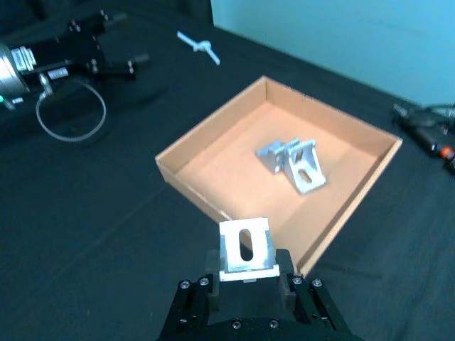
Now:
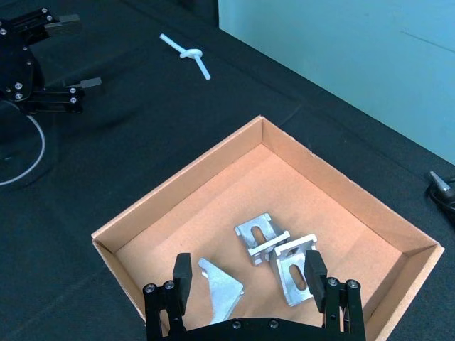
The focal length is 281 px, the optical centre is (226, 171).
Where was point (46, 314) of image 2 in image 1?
[127, 219]
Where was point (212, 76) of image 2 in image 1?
[221, 61]
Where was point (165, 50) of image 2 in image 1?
[179, 47]
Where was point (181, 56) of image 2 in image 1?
[194, 49]
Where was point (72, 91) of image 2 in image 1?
[129, 64]
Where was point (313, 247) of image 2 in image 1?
[312, 150]
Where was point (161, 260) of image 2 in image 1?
[204, 178]
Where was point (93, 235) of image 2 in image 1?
[157, 157]
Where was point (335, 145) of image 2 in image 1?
[322, 97]
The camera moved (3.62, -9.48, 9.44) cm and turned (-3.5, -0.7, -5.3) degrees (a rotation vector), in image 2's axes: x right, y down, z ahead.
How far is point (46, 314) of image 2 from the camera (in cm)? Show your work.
In image 1: (127, 219)
Lens distortion: small
Corrected for the turn = (127, 219) rotated by (3.5, 0.7, 5.3) degrees = (128, 192)
Parallax in y = 192 - 314 = -122 px
Pixels from centre = 192 - 171 = 21 px
Depth = (focal length × move down - pixels from centre × move ahead) / parallax = (281 × (-9.48) - 21 × 9.44) / (-122) = (-2663.88 - 198.24) / (-122) = -2862.12 / (-122) = 23.5 cm
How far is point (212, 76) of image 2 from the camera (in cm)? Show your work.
In image 1: (221, 61)
Lens distortion: small
Corrected for the turn = (221, 61) rotated by (3.5, 0.7, 5.3) degrees = (236, 41)
Parallax in y = 41 - 76 = -35 px
Pixels from centre = 41 - 171 = -130 px
Depth = (focal length × move down - pixels from centre × move ahead) / parallax = (281 × (-9.48) - (-130) × 9.44) / (-35) = (-2663.88 - (-1227.2)) / (-35) = -1436.68 / (-35) = 41.0 cm
